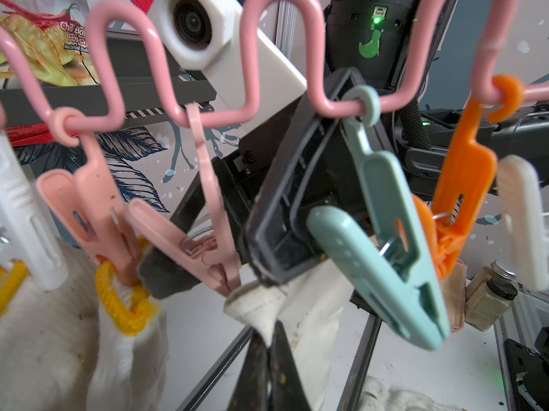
Q1. Give the depth of the surface at (24, 19) relative to the camera. Roughly is fine.
A1. 20 cm

Q2. How much distance separates the camera from the surface at (514, 311)? Roughly is fine.
A2. 57 cm

Q3. Can you tell how far the surface at (449, 352) is from the camera? Roughly is fine.
A3. 46 cm

Q4. What is the true 3D distance from the surface at (42, 58) to the surface at (457, 303)? Roughly is fine.
A4. 81 cm

